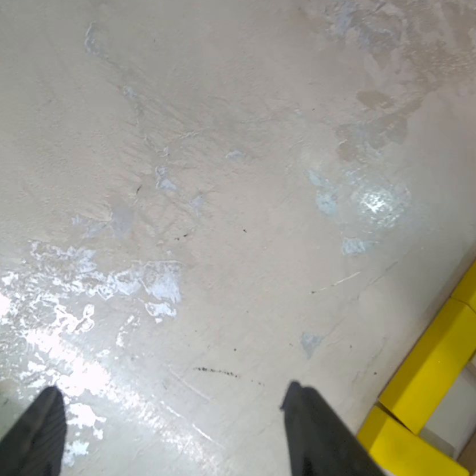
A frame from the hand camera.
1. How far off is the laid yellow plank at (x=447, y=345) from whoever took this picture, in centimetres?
27.4 centimetres
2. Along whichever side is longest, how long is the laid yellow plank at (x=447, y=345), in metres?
0.091 metres
